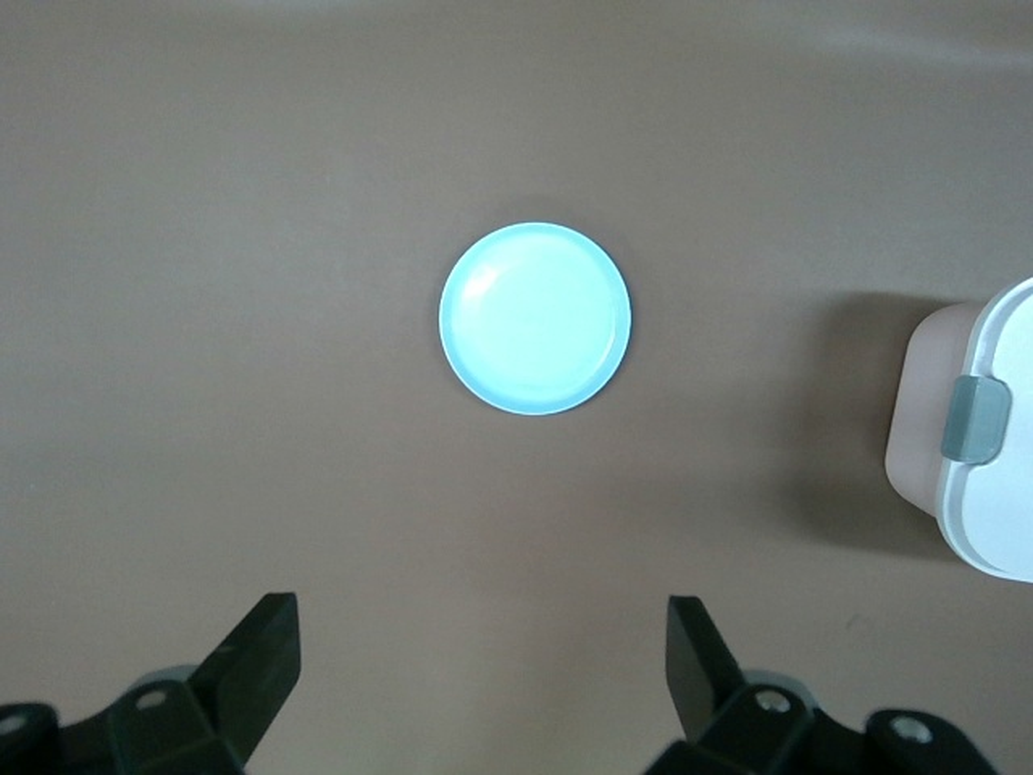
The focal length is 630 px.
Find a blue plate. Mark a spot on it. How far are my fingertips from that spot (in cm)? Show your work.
Where the fingertips would meet: pixel (482, 631), depth ≈ 16.4 cm
Blue plate: pixel (536, 307), depth ≈ 61.6 cm
Forward = object depth − fingertip depth = 61.6 − 16.4 = 45.2 cm
Right of the fingertips ≈ 2.5 cm
Down from the fingertips ≈ -14.8 cm
Total distance = √(forward² + right² + down²) = √(45.2² + 2.5² + (-14.8)²) = 47.6 cm
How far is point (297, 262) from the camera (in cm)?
62.9
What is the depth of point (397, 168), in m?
0.614
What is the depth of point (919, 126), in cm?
58.7
